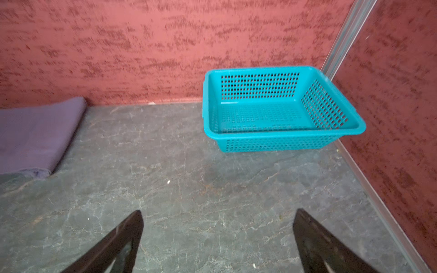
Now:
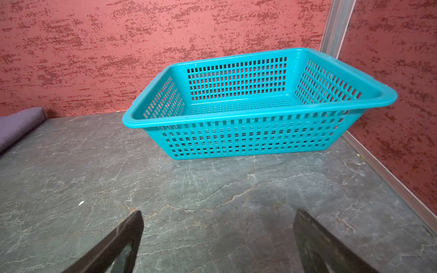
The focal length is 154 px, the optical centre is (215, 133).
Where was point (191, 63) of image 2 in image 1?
[225, 71]
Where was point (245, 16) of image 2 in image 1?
[273, 38]
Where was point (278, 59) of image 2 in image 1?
[293, 74]
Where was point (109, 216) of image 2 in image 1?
[193, 189]
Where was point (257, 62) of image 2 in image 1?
[277, 74]
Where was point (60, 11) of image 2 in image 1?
[116, 19]
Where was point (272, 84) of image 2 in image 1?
[285, 91]
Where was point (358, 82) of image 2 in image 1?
[346, 112]
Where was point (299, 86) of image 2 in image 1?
[305, 96]
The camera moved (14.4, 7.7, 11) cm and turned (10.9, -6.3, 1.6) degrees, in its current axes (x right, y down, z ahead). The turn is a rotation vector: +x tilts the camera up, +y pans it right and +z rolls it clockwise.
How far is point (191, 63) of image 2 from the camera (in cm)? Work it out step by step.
In image 1: (225, 71)
Lens distortion: small, but non-square pixels can throw off triangulation
Depth: about 38.8 cm
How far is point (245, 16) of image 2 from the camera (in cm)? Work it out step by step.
In image 1: (273, 38)
Lens distortion: small, but non-square pixels can throw off triangulation
Depth: about 35.6 cm
